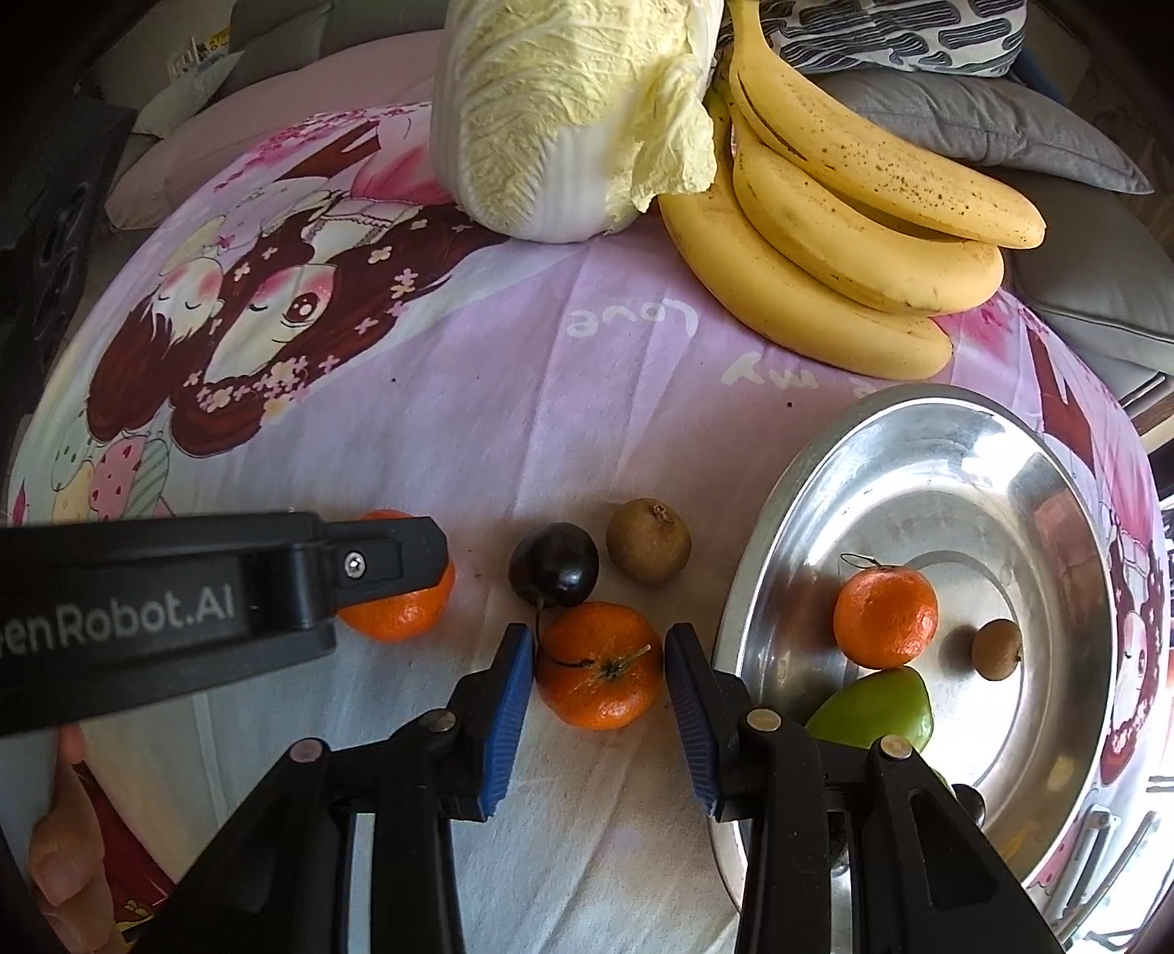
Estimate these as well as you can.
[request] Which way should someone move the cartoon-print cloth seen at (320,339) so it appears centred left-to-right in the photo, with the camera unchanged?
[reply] right
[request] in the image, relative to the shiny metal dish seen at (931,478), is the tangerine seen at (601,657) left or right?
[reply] left
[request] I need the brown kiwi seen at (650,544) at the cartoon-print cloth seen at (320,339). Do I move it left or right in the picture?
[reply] left
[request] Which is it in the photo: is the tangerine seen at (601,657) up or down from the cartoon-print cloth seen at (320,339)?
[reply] down
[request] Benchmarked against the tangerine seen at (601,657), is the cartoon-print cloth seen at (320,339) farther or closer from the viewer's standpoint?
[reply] farther
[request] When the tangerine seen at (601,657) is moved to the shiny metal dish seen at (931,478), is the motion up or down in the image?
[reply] up
